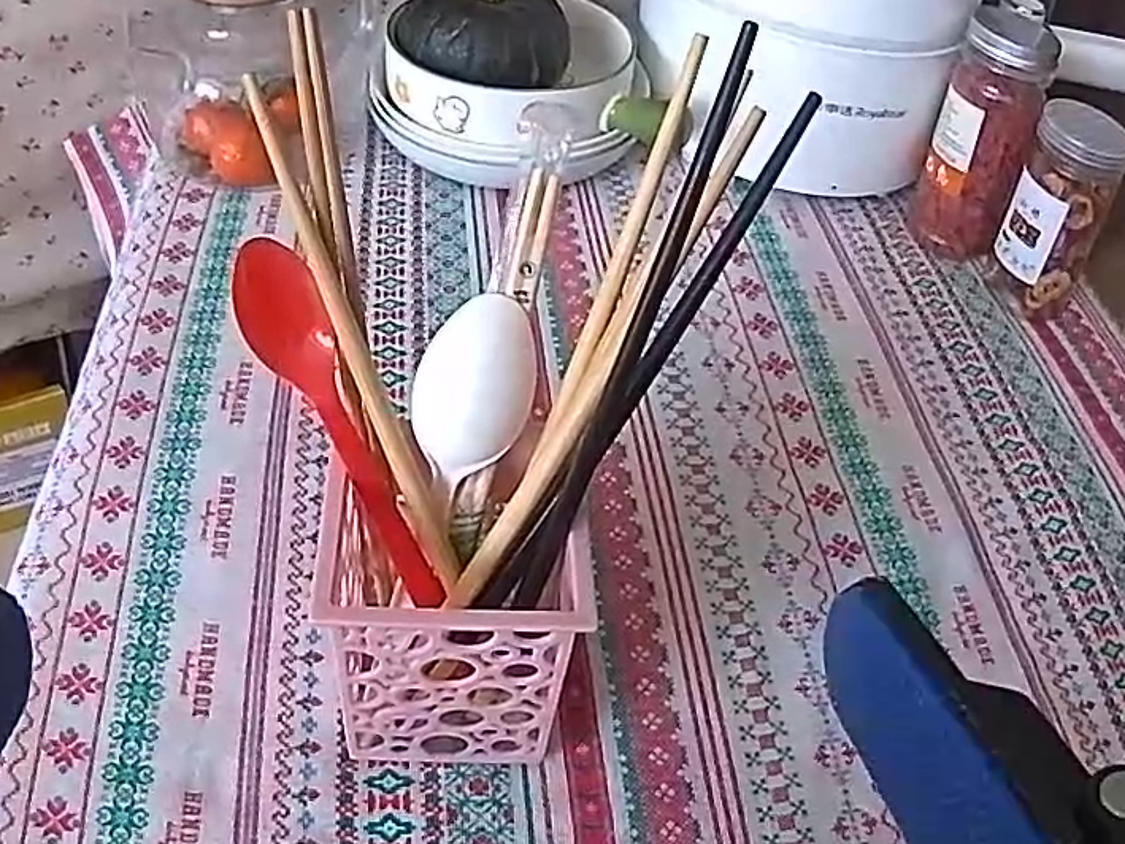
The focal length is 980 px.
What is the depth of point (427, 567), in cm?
30.0
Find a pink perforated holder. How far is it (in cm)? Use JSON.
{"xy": [429, 684], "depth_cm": 28.1}
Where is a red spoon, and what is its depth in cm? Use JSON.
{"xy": [278, 311], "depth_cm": 28.2}
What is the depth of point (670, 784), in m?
0.309
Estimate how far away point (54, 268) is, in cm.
70.4
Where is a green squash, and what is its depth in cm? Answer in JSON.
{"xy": [481, 26], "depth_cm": 53.4}
